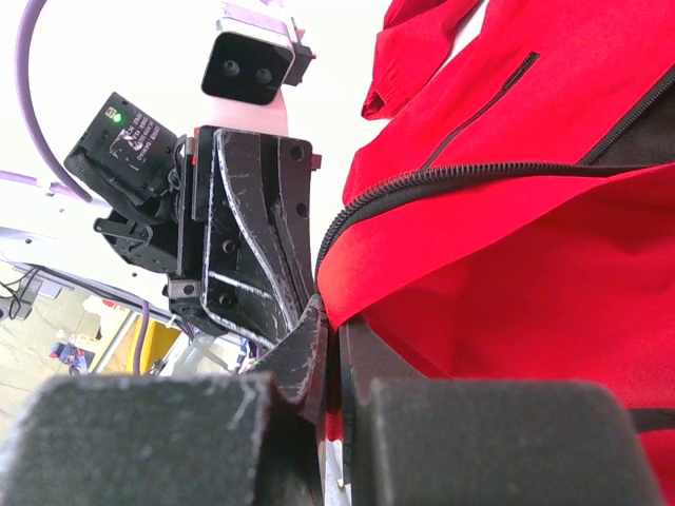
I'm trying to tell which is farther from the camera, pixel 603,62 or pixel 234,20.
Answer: Of pixel 603,62 and pixel 234,20, the camera is farther from pixel 603,62.
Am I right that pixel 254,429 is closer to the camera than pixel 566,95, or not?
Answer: yes
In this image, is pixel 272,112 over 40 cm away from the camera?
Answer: no
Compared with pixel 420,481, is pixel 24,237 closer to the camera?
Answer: no
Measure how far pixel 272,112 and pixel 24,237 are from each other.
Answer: The distance separating pixel 272,112 and pixel 24,237 is roughly 33.0 cm.
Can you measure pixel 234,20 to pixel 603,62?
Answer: The vector from pixel 234,20 to pixel 603,62 has a length of 25.6 cm.
